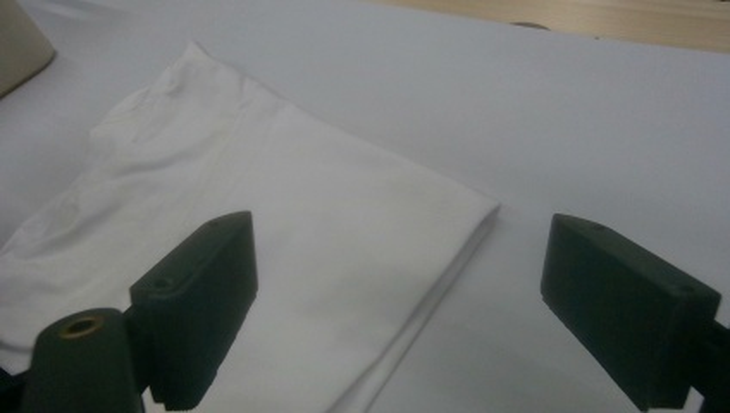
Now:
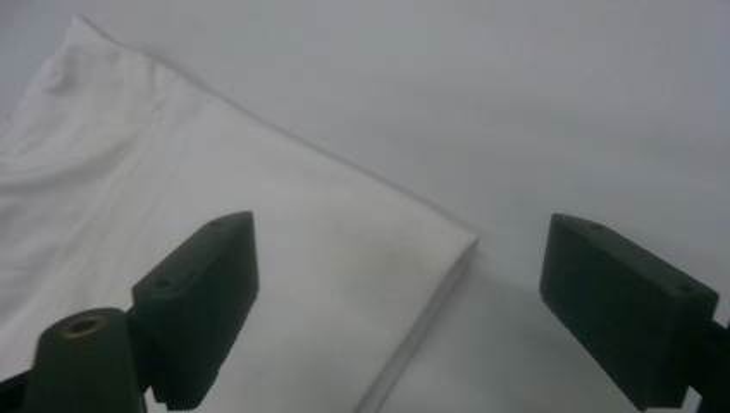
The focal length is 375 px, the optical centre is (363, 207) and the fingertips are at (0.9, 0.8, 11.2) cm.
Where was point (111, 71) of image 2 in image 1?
[211, 80]
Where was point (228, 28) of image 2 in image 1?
[299, 53]
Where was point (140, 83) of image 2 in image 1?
[231, 89]
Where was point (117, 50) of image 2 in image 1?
[216, 65]
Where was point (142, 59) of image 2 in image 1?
[234, 72]
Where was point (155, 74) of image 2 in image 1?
[244, 84]
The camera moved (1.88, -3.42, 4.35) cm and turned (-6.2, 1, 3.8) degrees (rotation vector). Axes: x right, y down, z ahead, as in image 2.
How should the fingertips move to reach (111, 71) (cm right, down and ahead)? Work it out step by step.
Same point in image 1: (211, 80)
Lens distortion: small
Without the rotation = (211, 80) rotated by (6.2, -1, -3.8) degrees = (187, 43)
Shift in x = 187 - 111 = 76 px
Pixels from centre = 187 - 363 = -176 px
Depth = (focal length * move right - pixels from centre * move ahead) / shift = (375 * 1.88 - (-176) * 4.35) / 76 = (705 - (-765.6)) / 76 = 1470.6 / 76 = 19.3 cm
Right of the camera ≈ -13.2 cm
Down from the camera ≈ -7.1 cm
From the fingertips = (right, down, depth) - fingertips = (-13.2, -7.1, 19.3) - (0.9, 0.8, 11.2) = (-14.1, -7.9, 8.1) cm
Between the fingers? no
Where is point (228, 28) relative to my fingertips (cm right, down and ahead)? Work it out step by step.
Same point in image 1: (299, 53)
Lens distortion: small
Without the rotation = (299, 53) rotated by (6.2, -1, -3.8) degrees = (277, 8)
Shift in x = 277 - 228 = 49 px
Pixels from centre = 277 - 363 = -86 px
Depth = (focal length * move right - pixels from centre * move ahead) / shift = (375 * 1.88 - (-86) * 4.35) / 49 = (705 - (-374.1)) / 49 = 1079.1 / 49 = 22.0 cm
Right of the camera = (x - centre x) * depth / focal length = (228 - 363) * 22.0 / 375 = -7.9 cm
Down from the camera = (y - centre y) * depth / focal length = (28 - 207) * 22.0 / 375 = -10.5 cm
From the fingertips = (right, down, depth) - fingertips = (-7.9, -10.5, 22.0) - (0.9, 0.8, 11.2) = (-8.8, -11.3, 10.8) cm
Between the fingers? no
